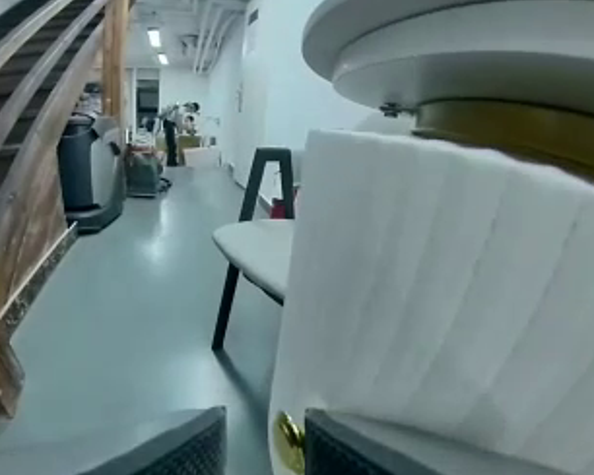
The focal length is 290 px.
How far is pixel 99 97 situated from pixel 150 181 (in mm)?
836

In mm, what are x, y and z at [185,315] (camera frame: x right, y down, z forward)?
(-434, 301, 1060)

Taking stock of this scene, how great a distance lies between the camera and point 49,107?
107.8cm

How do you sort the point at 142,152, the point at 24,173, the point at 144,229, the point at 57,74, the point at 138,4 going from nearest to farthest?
the point at 24,173 → the point at 57,74 → the point at 144,229 → the point at 142,152 → the point at 138,4

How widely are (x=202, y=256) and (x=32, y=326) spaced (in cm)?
90.8

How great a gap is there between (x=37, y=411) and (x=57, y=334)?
0.341 m

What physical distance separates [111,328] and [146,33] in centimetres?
429.2

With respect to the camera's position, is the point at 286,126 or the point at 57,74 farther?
the point at 286,126

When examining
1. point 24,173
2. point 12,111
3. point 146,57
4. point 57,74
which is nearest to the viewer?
point 12,111

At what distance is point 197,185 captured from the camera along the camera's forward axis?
10.320 ft

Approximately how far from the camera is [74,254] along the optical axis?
1.330 metres

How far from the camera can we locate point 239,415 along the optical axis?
0.686 m

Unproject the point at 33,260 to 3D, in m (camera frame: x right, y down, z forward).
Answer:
(-1.129, 0.078, 0.974)

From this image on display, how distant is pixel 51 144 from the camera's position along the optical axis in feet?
3.705

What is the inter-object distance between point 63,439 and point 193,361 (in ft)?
1.449

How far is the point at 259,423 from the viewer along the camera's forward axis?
674mm

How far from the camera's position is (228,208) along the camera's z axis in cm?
247.5

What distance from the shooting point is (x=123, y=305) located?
1042mm

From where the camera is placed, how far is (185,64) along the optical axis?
381.3 centimetres

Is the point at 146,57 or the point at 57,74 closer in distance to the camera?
the point at 57,74

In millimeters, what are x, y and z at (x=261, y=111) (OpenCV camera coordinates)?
(-304, -1130, 2513)

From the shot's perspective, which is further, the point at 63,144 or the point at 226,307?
the point at 63,144

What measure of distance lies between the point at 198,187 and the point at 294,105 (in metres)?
1.625
